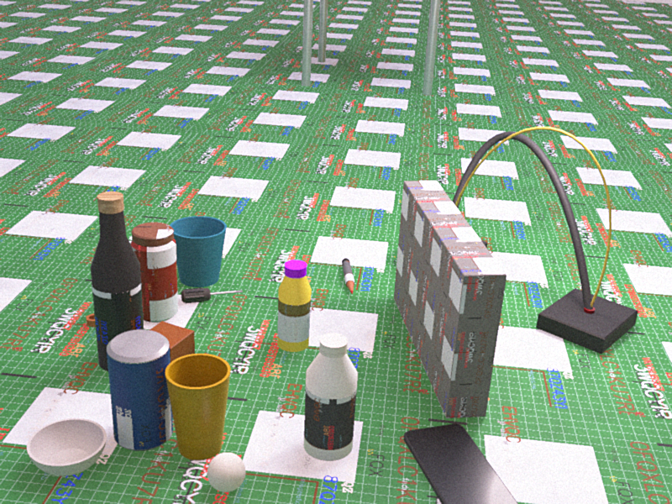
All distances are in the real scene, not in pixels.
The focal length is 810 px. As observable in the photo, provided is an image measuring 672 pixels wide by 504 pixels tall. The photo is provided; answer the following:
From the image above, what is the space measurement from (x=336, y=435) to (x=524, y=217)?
2.779ft

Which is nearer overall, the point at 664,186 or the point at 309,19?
the point at 664,186

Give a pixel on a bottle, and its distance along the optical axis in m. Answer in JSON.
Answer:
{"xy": [330, 401], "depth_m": 0.867}

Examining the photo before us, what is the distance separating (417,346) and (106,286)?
422 mm

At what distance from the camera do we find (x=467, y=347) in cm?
94.2

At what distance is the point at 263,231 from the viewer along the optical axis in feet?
4.844

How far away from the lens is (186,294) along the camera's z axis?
3.952 ft

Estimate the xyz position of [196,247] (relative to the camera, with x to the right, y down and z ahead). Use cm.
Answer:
(-21.0, -0.7, 122.3)

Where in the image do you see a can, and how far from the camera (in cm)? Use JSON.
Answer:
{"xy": [139, 390], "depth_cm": 86.2}

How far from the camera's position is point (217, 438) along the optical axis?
889mm

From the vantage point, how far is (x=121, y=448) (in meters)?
0.902

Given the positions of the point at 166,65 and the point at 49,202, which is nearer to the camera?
the point at 49,202

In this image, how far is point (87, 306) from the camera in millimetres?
1193

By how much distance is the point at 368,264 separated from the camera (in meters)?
1.371

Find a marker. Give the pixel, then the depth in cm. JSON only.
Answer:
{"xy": [348, 274], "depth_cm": 130.0}

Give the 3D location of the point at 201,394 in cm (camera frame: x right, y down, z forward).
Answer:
(-14.1, 14.8, 84.4)

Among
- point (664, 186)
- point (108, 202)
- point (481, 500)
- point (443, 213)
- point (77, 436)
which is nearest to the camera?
point (481, 500)

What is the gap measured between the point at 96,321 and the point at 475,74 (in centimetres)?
208.5

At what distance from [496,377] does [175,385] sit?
443 mm

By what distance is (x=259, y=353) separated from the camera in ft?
3.601
